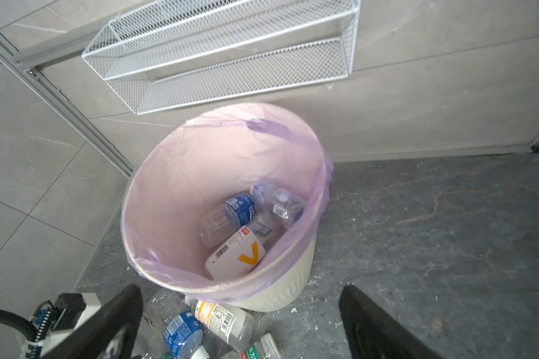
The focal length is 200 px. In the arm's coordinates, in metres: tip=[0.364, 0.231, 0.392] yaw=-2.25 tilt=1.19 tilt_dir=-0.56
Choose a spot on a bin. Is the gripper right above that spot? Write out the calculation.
Bin: pixel (240, 212)
Going straight down, the gripper lands at: (297, 344)
Offset right in the picture ≈ -0.073 m
Offset up in the picture ≈ 0.203 m
Picture right, in the arm's axes = (cos(yaw), sin(yaw)) = (cos(-2.25), sin(-2.25)) = (-0.628, -0.778)
Picture up, in the arm's axes = (-sin(yaw), cos(yaw)) = (0.778, -0.628)
Move = offset right × picture right + offset up × picture up = -0.073 × (-0.628, -0.778) + 0.203 × (0.778, -0.628) = (0.204, -0.071) m
Target = tip + move = (0.364, 0.231) + (0.204, -0.071) = (0.568, 0.160) m
Length of the move = √(0.204² + (-0.071)²) = 0.216 m
Lined up (within 0.02 m)? 0.216 ≥ 0.02, so no
